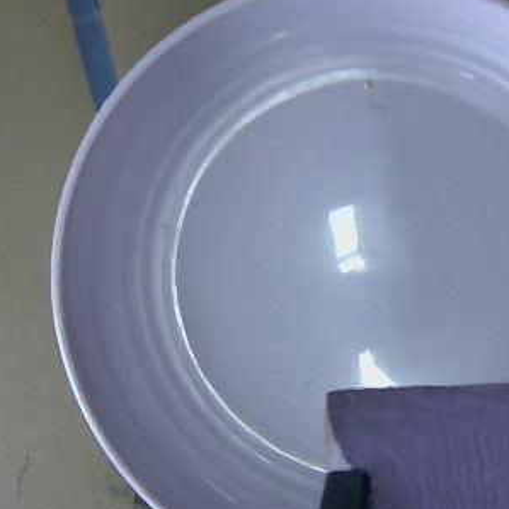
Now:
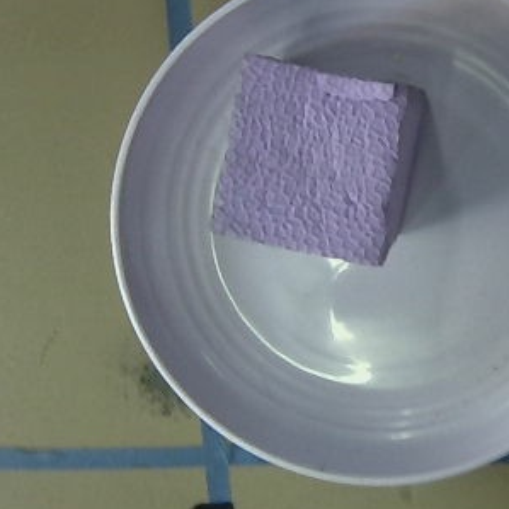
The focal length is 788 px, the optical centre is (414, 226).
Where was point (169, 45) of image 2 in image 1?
[94, 107]
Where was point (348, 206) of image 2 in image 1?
moved
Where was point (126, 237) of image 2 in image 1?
[79, 351]
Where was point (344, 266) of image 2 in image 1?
[347, 336]
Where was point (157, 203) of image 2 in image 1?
[109, 304]
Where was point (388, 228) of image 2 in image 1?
moved
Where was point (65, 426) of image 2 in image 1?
out of view
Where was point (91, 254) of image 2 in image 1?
[50, 366]
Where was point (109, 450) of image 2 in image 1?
out of view
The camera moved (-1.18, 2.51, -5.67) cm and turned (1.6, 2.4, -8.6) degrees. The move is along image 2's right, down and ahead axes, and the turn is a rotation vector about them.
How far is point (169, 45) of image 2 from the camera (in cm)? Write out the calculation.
Same point in image 1: (94, 107)
Lens distortion: small
Without the rotation = (94, 107) rotated by (-1.6, -2.4, 8.6) degrees = (77, 78)
Shift in x = 77 − 169 = -92 px
Pixels from centre = 77 − 414 = -337 px
Depth = (focal length × move right − pixels from centre × move ahead) / shift = (788 × (-1.18) − (-337) × (-5.67)) / (-92) = (-929.84 − 1910.79) / (-92) = -2840.63 / (-92) = 30.9 cm
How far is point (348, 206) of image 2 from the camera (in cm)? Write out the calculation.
Same point in image 1: it moved, so can't triangulate
Depth by eye ≈ 25.9 cm
